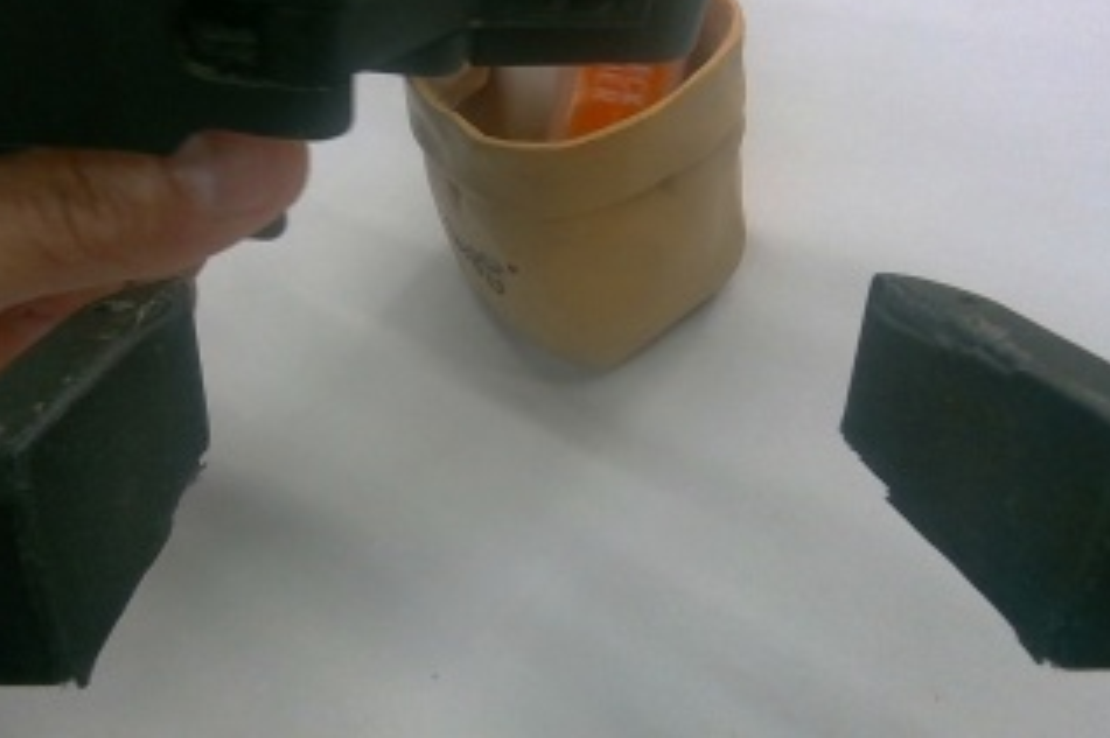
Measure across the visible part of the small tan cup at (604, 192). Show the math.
Actual span ≈ 6.8 cm
Edges: (452, 241), (736, 151)
Span in the image = √((736 - 452)² + (241 - 151)²) = 298 px
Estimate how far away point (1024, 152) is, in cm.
20.5
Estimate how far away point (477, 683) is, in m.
0.159
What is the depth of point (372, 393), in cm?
21.2
